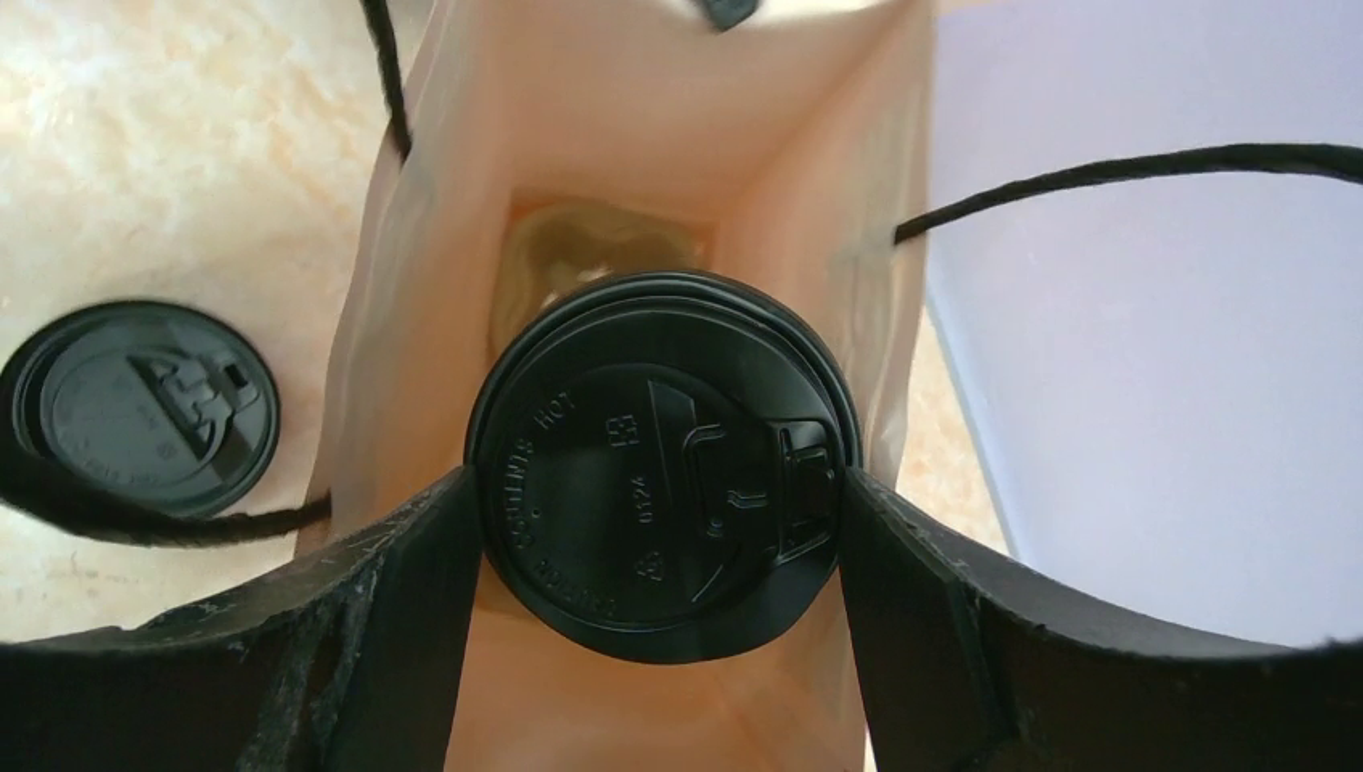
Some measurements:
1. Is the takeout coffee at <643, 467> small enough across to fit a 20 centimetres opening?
yes
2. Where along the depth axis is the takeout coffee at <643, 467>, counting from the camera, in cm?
~14 centimetres
